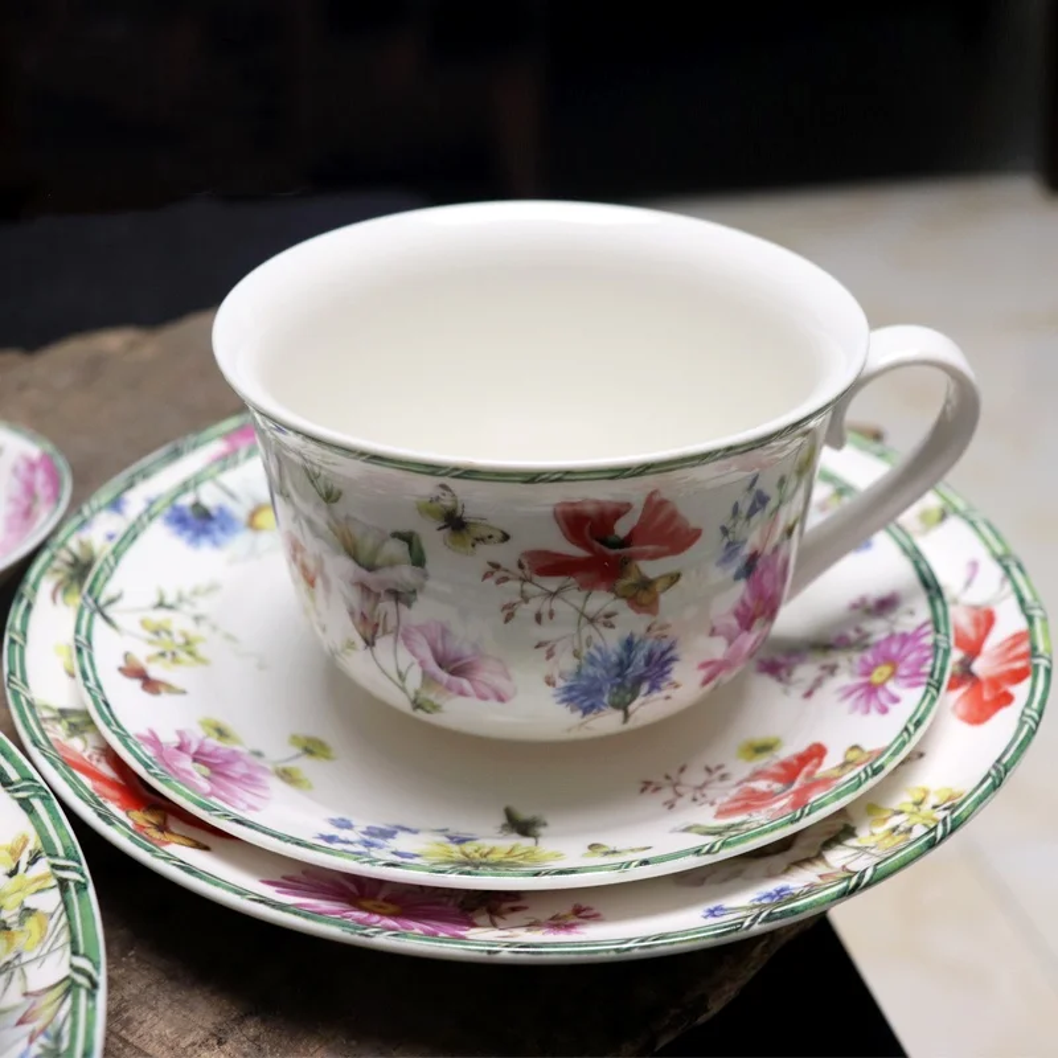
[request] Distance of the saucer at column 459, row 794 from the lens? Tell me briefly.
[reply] Approximately 329 mm.
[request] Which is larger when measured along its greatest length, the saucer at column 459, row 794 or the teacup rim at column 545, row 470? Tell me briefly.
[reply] Going with the saucer.
